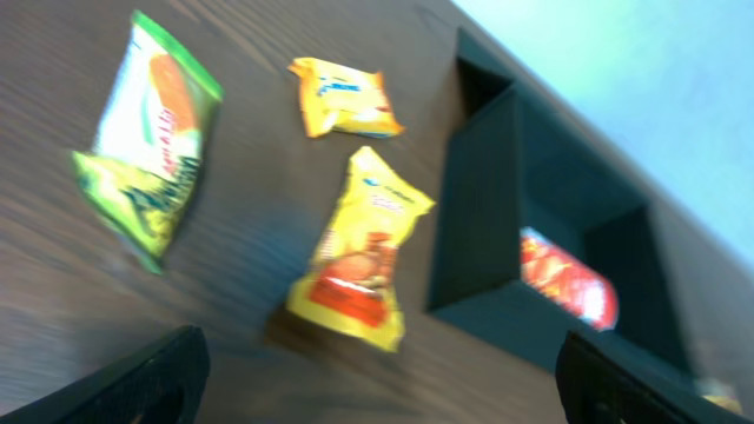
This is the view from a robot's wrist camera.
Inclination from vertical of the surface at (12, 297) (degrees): 90
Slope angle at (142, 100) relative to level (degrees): 34
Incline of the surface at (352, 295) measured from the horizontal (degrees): 34
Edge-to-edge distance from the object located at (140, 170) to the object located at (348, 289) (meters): 0.06
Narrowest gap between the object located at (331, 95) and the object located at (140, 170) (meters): 0.05
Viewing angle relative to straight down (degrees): 44
